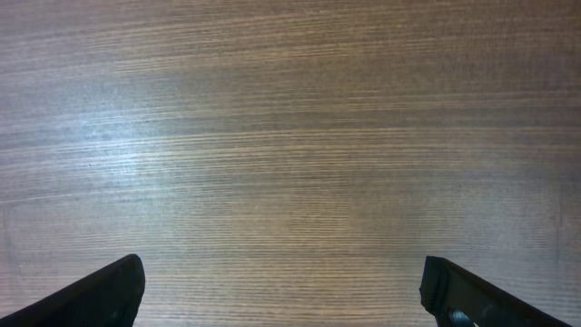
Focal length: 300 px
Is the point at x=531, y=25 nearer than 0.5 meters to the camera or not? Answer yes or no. Yes.
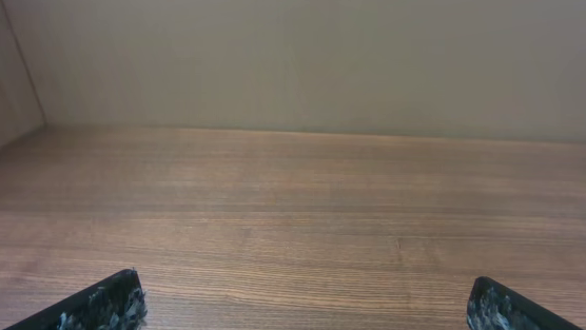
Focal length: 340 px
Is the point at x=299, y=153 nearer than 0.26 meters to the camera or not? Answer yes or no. No.
